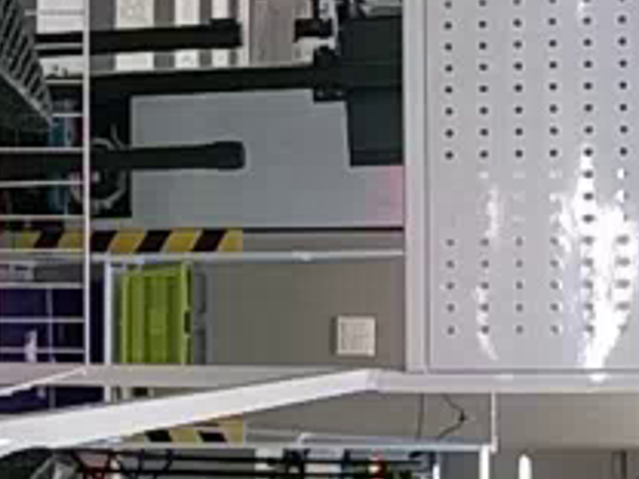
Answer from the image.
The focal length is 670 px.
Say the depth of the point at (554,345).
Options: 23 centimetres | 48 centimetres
48 centimetres
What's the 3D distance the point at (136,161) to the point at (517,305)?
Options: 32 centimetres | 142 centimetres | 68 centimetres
142 centimetres
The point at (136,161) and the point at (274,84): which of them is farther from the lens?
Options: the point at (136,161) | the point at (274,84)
the point at (136,161)
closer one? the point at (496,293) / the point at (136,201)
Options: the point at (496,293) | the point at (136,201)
the point at (496,293)
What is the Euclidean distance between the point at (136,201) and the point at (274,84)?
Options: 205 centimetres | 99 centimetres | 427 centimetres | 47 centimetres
99 centimetres
